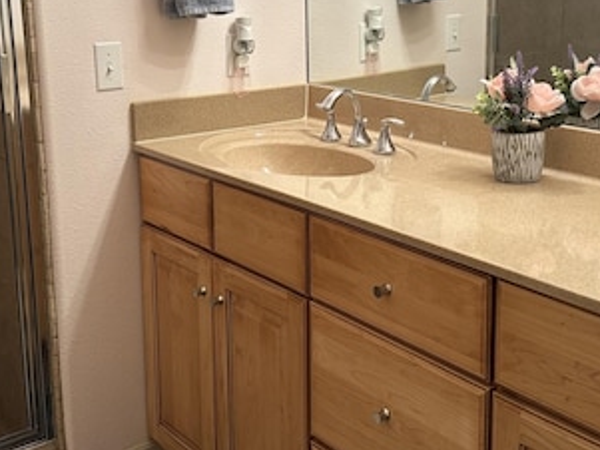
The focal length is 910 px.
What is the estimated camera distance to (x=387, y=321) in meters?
1.60

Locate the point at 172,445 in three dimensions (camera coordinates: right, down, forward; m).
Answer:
(-0.31, 0.54, 2.33)

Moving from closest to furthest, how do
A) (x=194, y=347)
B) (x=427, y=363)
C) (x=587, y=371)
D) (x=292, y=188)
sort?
(x=587, y=371) < (x=427, y=363) < (x=292, y=188) < (x=194, y=347)

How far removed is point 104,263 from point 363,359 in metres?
0.84

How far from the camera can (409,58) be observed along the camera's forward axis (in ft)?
7.51

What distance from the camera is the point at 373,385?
5.43 feet

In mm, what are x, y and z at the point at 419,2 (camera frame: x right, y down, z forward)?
(302, -560, 2255)

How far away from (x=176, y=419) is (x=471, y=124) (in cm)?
101

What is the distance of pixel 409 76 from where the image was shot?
7.52 ft

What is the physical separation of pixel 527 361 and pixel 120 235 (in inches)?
47.2

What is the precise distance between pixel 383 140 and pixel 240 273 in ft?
1.59

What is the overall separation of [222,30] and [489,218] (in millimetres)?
994

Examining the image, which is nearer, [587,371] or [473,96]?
[587,371]

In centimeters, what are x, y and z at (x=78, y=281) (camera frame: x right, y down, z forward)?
(-53, 13, 222)

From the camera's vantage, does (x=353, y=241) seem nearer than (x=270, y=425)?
Yes

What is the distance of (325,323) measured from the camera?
5.74 feet

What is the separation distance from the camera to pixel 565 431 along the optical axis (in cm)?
133

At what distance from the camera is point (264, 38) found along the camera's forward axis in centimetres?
238

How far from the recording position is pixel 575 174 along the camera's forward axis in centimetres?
190

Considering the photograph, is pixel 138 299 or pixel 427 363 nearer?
pixel 427 363

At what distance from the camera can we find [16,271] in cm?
223

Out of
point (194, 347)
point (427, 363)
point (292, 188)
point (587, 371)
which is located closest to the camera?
point (587, 371)

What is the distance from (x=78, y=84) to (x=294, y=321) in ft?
2.49
